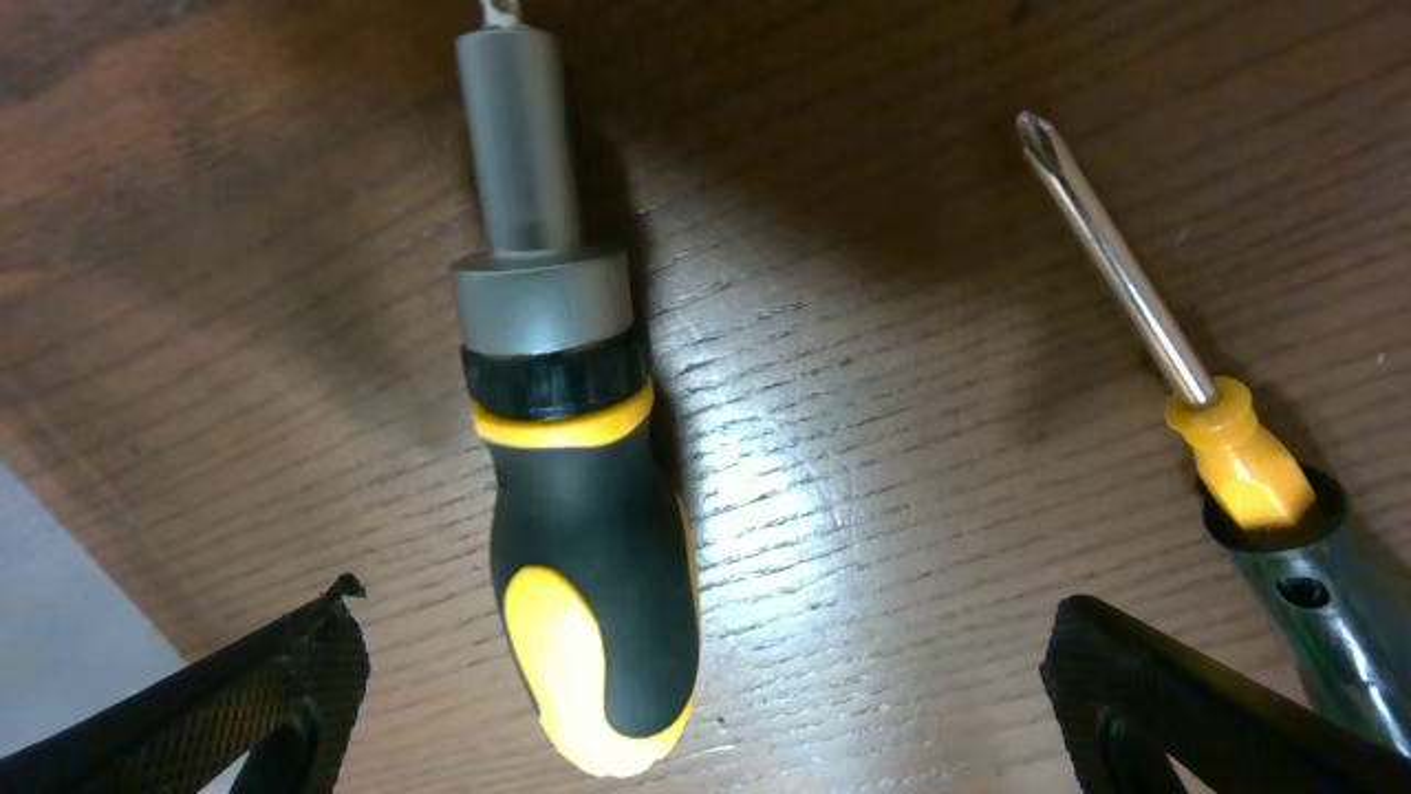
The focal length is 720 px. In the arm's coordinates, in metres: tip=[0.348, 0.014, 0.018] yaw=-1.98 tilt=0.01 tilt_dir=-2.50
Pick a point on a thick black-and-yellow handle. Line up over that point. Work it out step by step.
Thick black-and-yellow handle: pixel (589, 552)
Where the gripper would land: (697, 621)
Offset right in the picture ~ -0.013 m
Offset up in the picture ~ 0.015 m
Picture right, in the arm's axes = (cos(yaw), sin(yaw)) = (cos(-1.98), sin(-1.98)) = (-0.398, -0.917)
Picture up, in the arm's axes = (-sin(yaw), cos(yaw)) = (0.917, -0.398)
Move = offset right * picture right + offset up * picture up = -0.013 * (-0.398, -0.917) + 0.015 * (0.917, -0.398) = (0.019, 0.006) m
Target = tip + move = (0.348, 0.014) + (0.019, 0.006) = (0.367, 0.020) m
Distance to move = sqrt(0.019**2 + 0.006**2) = 0.01992 m
Lined up before the move (within 0.02 m)? 0.01992 < 0.02, so yes
